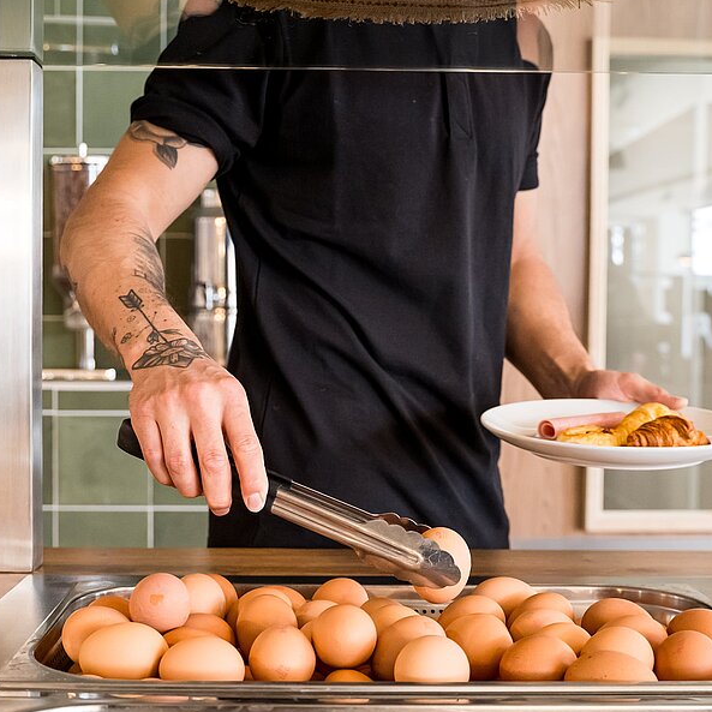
Compute the norm of the vector from the white ceramic plate @ (606, 455) to the slice of ham @ (578, 419). Tell me briefly. -> Close to 7 in.
